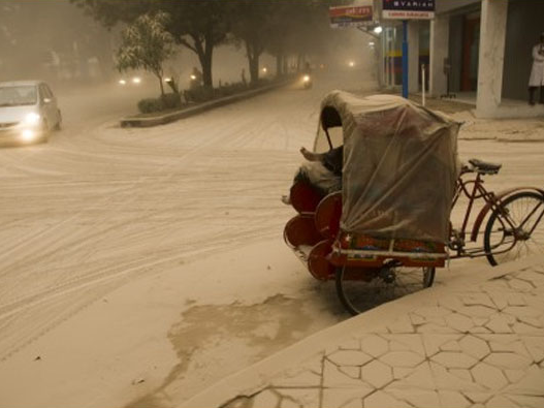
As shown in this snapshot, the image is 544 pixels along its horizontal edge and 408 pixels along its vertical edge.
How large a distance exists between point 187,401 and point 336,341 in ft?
3.88

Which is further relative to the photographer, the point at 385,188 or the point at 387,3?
the point at 387,3

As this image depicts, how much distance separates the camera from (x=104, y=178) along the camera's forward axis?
9567mm

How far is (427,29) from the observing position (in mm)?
24365

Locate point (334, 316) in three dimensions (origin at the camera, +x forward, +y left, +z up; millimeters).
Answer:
(4350, -576, -1032)

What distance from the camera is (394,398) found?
9.58 feet

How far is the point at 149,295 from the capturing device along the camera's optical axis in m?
4.85

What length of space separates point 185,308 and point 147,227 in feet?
7.99

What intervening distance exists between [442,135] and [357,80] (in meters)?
44.7

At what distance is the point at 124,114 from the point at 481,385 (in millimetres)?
20742

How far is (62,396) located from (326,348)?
77.6 inches

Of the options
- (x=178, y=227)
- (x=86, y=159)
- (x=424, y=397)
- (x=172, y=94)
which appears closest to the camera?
(x=424, y=397)

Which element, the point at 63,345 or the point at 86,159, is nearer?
the point at 63,345

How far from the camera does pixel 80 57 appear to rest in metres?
61.5

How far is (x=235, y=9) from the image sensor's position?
23654 mm

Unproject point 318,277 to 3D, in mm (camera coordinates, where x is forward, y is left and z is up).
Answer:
(4299, -420, -665)

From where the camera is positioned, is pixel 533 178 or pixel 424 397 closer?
pixel 424 397

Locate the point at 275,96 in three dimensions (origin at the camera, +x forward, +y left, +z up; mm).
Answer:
(28009, -178, 6361)

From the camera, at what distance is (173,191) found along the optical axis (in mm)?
8436

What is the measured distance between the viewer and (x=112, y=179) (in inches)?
373

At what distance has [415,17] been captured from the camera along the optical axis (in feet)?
40.9

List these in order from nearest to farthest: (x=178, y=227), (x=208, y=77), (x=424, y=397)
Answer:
(x=424, y=397), (x=178, y=227), (x=208, y=77)

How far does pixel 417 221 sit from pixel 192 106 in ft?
57.1
